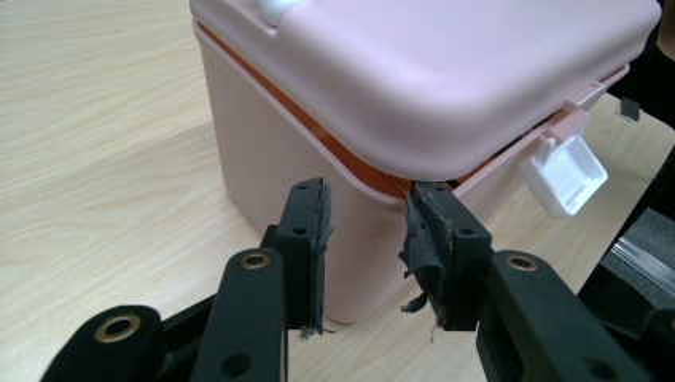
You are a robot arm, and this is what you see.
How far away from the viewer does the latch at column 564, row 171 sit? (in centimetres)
17.8

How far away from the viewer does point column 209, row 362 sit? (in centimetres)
4.8

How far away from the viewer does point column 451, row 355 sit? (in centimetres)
20.7

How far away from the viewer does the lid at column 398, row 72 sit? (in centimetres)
8.7

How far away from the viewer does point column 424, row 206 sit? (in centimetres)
9.1

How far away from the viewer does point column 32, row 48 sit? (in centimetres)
33.9

